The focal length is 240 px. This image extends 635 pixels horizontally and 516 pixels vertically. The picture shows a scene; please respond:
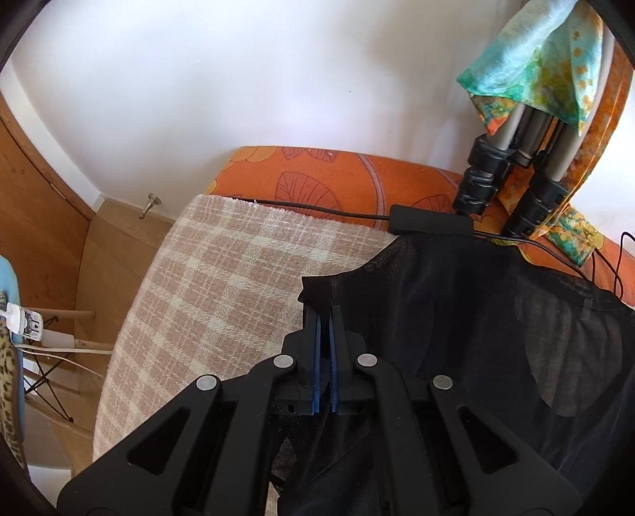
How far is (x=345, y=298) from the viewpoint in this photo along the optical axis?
13.5 cm

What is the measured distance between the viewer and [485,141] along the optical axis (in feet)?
0.383

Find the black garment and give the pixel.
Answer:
(476, 337)

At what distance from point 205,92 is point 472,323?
320 millimetres

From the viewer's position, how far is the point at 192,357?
154 millimetres

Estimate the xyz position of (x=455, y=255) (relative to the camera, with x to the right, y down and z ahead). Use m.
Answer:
(0.084, 0.000, 0.137)

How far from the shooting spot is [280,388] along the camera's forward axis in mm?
65

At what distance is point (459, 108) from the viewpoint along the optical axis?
154mm

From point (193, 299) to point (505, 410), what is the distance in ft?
0.731

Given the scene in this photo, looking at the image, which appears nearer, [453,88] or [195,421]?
[195,421]

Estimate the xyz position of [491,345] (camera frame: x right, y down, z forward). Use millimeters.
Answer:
(91, 48, 101)

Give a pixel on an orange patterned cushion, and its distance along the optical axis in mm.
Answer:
(337,179), 214 mm

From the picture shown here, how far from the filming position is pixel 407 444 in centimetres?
4.0

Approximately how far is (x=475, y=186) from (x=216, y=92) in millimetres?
264

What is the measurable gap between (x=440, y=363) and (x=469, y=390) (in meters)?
0.023

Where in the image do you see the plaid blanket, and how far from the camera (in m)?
(222, 286), 0.177 m

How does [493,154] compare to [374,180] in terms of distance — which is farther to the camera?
[374,180]

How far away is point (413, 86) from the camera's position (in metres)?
0.154

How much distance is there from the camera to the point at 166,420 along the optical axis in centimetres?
4.5

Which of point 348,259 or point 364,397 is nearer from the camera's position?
point 364,397
